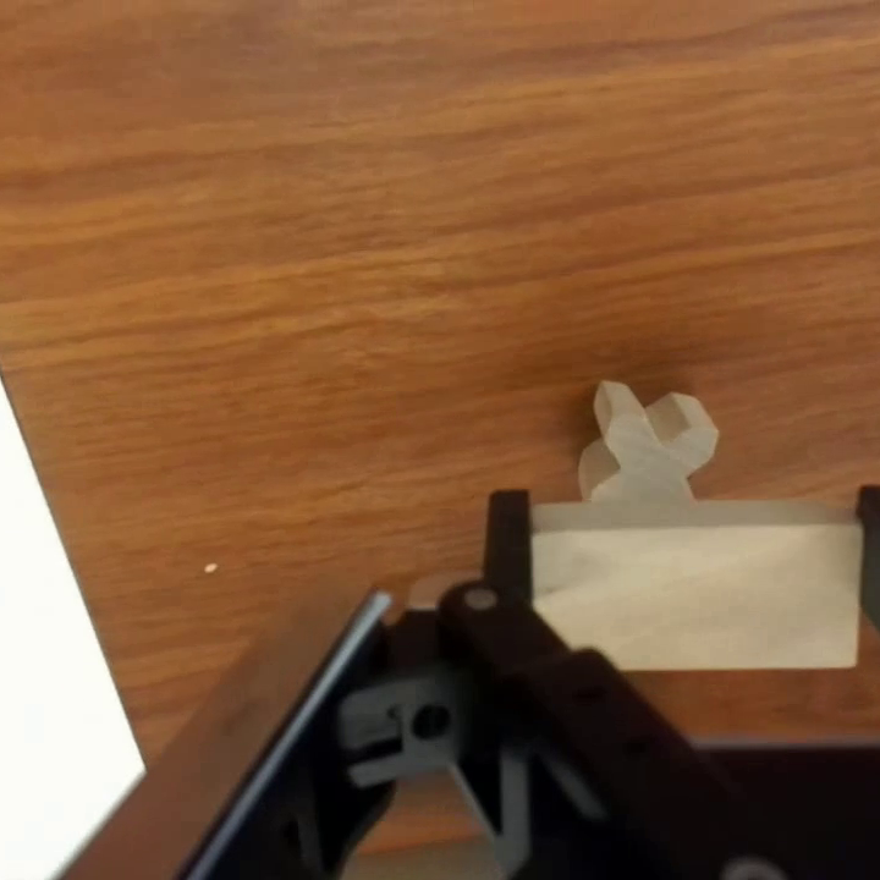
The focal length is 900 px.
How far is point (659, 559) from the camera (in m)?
0.17
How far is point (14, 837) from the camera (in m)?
1.16
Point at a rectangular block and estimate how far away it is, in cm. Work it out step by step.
Location: (694, 587)
Edge pixels: (696, 501), (696, 669)
Apparent size = 669 − 501 = 168 px
Real size ≈ 3.2 cm
Depth = focal length × real size ÷ apparent size = 900 × 3.2 ÷ 168 = 17.1 cm
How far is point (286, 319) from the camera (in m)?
0.21
